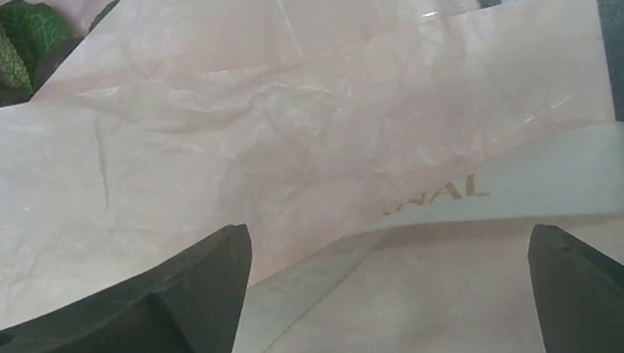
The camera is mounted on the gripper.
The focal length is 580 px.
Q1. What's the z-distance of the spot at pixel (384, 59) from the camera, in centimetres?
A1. 17.3 centimetres

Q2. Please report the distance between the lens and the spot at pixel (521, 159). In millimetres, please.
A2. 162 millimetres

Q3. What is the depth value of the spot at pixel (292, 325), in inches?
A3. 7.6 inches

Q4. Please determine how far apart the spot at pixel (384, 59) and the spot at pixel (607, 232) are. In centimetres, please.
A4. 8.6 centimetres

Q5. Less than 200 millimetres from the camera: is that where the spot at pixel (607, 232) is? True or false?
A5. true

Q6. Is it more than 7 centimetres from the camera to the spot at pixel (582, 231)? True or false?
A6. true

